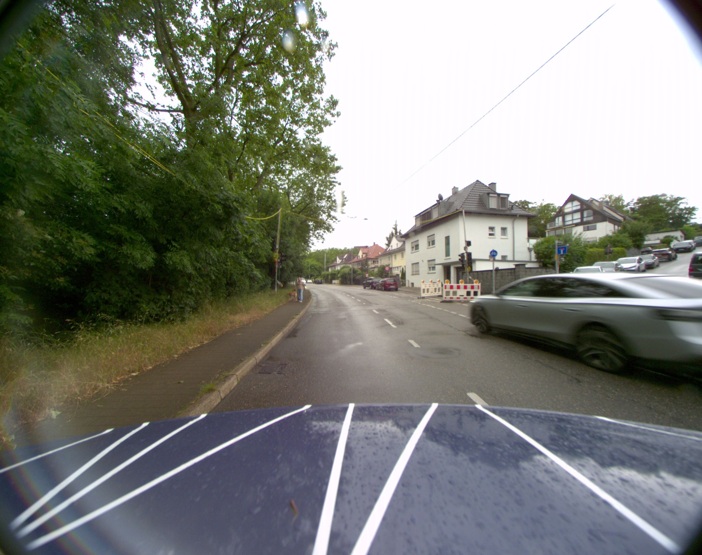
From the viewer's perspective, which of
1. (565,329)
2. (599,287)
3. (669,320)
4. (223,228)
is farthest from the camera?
(223,228)

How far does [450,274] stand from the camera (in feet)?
86.3

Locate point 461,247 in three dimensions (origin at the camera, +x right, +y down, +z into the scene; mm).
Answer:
(10507, -3146, 23758)

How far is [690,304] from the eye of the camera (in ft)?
9.41

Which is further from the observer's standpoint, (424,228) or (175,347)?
(424,228)

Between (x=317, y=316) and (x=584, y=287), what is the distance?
30.0ft

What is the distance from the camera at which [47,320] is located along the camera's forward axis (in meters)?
5.87

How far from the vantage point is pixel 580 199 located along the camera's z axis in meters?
50.4

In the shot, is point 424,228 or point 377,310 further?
point 424,228

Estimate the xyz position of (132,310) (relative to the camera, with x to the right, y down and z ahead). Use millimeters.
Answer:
(-5312, 727, 5944)

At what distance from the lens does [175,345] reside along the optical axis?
514 cm

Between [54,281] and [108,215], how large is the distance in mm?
1349

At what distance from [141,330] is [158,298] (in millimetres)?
895

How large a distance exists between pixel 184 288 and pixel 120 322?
4.79ft

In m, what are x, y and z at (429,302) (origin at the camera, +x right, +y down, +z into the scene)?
(4.78, 1.38, 15.16)

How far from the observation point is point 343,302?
54.7 ft

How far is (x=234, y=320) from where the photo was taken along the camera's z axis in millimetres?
8156

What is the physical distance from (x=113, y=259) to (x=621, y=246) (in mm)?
47621

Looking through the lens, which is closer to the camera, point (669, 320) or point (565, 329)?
point (669, 320)

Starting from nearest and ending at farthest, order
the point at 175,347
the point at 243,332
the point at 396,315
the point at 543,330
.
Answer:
the point at 543,330 < the point at 175,347 < the point at 243,332 < the point at 396,315

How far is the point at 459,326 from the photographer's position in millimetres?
8232

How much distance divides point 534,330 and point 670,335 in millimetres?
2000

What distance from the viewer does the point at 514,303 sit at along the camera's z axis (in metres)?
5.59
